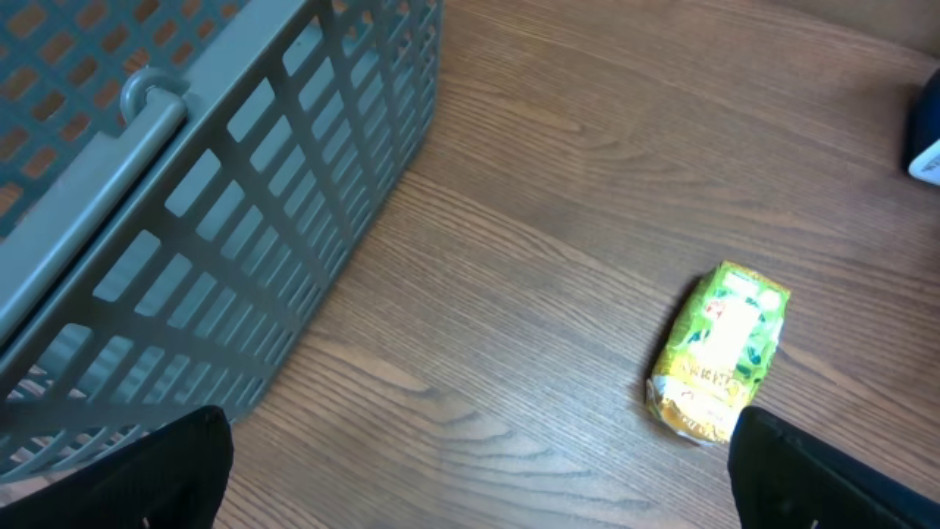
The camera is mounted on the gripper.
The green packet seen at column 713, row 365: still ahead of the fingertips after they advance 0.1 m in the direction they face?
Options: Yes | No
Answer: Yes
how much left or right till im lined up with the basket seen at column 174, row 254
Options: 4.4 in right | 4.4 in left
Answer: 4.4 in left
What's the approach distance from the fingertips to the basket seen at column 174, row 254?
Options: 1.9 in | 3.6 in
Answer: 3.6 in
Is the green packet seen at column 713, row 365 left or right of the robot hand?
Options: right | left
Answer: right
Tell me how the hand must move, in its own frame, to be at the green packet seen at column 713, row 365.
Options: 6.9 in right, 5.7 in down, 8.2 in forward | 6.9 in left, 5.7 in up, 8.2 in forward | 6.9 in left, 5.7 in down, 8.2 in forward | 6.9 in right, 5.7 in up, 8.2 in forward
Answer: 6.9 in right, 5.7 in down, 8.2 in forward
